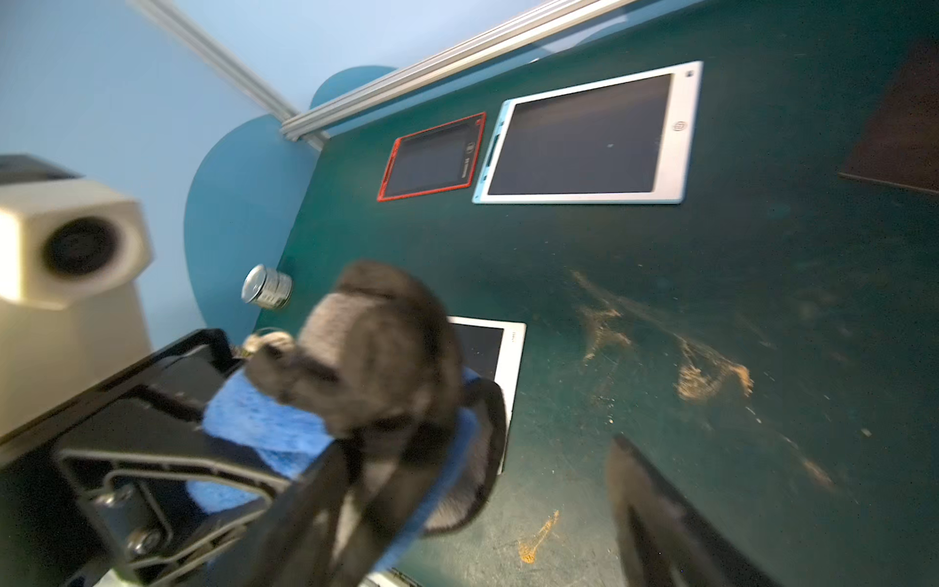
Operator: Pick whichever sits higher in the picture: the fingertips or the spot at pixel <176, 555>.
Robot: the fingertips
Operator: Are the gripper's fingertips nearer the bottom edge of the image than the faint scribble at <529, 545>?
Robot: no
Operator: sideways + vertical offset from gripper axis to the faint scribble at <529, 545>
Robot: right: 0.057 meters; down: 0.277 meters
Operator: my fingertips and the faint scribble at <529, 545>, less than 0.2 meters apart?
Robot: no
